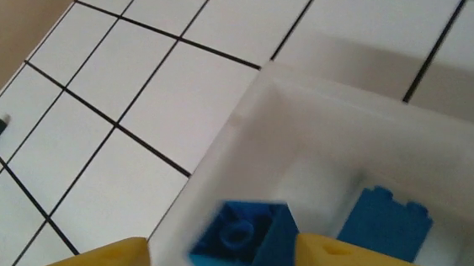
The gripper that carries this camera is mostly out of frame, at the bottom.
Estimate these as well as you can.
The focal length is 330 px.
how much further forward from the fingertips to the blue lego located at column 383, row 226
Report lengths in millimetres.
50 millimetres
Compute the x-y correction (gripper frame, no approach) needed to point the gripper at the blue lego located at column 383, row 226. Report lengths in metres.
Right: 0.077 metres / down: 0.036 metres
